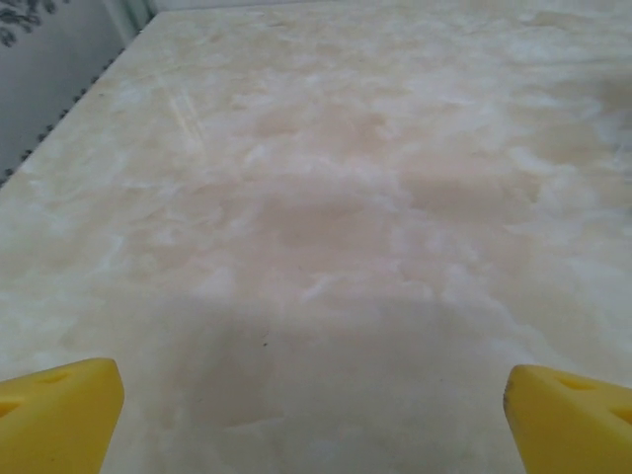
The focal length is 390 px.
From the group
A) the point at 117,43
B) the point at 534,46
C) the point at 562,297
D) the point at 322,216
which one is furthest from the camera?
the point at 117,43

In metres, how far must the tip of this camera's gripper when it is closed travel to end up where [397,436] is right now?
0.065

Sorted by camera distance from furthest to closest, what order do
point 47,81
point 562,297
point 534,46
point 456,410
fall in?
1. point 47,81
2. point 534,46
3. point 562,297
4. point 456,410

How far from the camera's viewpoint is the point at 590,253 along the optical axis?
0.171 m

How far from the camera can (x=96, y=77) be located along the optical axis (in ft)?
1.313

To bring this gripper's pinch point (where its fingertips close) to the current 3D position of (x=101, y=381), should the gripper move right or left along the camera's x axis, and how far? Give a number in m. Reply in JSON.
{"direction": "left", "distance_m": 0.048}

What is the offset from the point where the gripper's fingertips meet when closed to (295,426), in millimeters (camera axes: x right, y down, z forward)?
(-6, 35, 51)

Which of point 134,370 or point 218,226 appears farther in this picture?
point 218,226

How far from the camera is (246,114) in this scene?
0.889ft

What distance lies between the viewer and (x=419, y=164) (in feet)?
0.717

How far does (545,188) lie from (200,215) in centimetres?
18.3

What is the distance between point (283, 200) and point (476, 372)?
0.126m

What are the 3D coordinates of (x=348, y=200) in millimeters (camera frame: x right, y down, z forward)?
(21, -21, 209)

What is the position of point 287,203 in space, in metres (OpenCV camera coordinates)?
(-0.012, -0.020, 0.214)

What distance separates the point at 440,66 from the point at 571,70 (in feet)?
0.270

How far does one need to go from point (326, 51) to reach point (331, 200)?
0.161 m

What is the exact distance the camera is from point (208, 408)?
153 millimetres

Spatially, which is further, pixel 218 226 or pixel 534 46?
pixel 534 46

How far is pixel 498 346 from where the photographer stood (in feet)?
0.501

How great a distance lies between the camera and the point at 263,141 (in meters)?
0.250

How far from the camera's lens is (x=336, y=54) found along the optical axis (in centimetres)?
30.4

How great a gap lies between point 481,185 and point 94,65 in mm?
399

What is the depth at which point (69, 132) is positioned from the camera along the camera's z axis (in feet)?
0.946

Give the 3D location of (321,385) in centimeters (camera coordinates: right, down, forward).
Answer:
(0.5, 5.7, 15.3)

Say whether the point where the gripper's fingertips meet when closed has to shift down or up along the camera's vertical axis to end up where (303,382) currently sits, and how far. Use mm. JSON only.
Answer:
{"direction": "down", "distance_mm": 22}

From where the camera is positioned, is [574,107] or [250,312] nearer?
[250,312]
